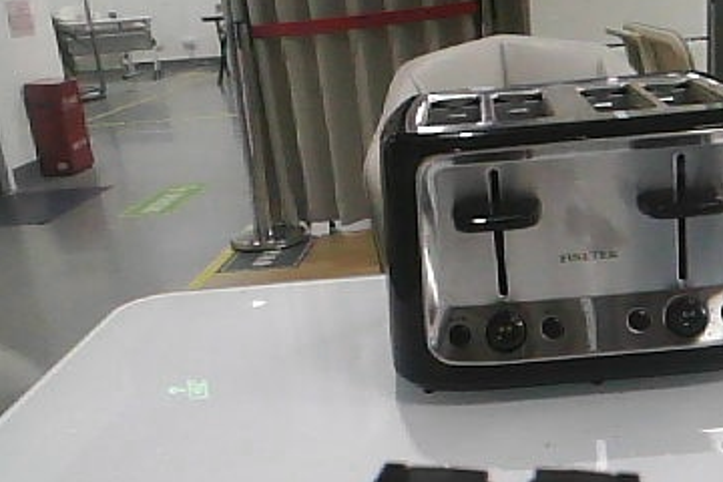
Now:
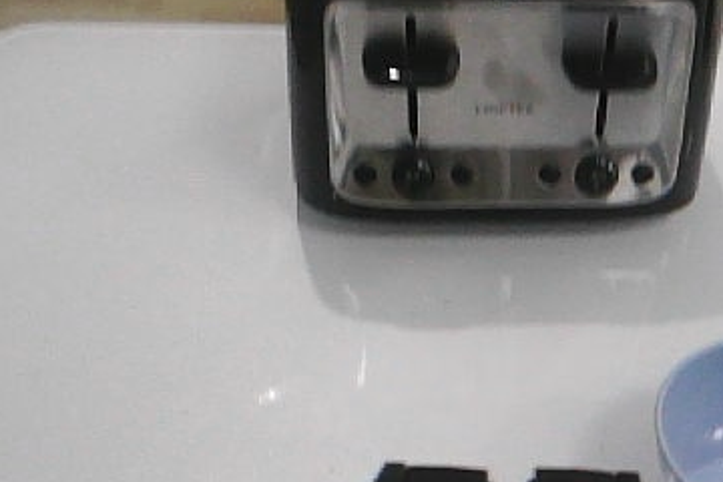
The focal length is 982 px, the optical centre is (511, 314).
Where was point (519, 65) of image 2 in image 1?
[597, 208]
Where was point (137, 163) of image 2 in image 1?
[244, 371]
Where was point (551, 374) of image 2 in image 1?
out of view
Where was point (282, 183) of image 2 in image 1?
[381, 375]
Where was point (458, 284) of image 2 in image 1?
[558, 428]
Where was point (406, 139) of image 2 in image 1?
[497, 298]
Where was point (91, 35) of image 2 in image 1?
[209, 295]
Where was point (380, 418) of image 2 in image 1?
out of view
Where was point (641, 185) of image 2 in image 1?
out of view
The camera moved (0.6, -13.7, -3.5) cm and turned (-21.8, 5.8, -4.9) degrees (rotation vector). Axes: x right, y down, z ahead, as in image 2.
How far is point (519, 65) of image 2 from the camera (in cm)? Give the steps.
Match in image 1: (597, 208)
Lens distortion: small
With the camera's turn undone = (597, 208) rotated by (21.8, -5.8, 4.9) degrees = (528, -201)
Parallax in y = -201 - 65 = -266 px
Pixels from centre = -201 - 314 = -515 px
Depth = (focal length * move down - pixels from centre * move ahead) / parallax = (982 * (-13.7) - (-515) * (-3.5)) / (-266) = (-13453.4 - 1802.5) / (-266) = -15255.9 / (-266) = 57.4 cm
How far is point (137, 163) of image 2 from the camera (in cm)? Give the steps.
Match in image 1: (244, 371)
Lens distortion: small
With the camera's turn undone = (244, 371) rotated by (21.8, -5.8, 4.9) degrees = (126, -50)
Parallax in y = -50 - 163 = -213 px
Pixels from centre = -50 - 314 = -364 px
Depth = (focal length * move down - pixels from centre * move ahead) / parallax = (982 * (-13.7) - (-364) * (-3.5)) / (-213) = (-13453.4 - 1274) / (-213) = -14727.4 / (-213) = 69.1 cm
